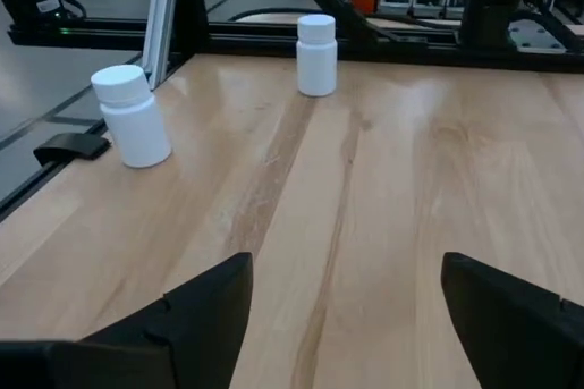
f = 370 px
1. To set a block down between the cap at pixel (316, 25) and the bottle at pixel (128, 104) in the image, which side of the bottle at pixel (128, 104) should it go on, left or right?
right
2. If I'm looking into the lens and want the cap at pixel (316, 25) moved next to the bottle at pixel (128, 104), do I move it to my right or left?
right
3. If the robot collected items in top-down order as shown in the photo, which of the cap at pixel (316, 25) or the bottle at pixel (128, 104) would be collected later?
the bottle
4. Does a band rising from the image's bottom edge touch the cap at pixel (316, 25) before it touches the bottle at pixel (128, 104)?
no
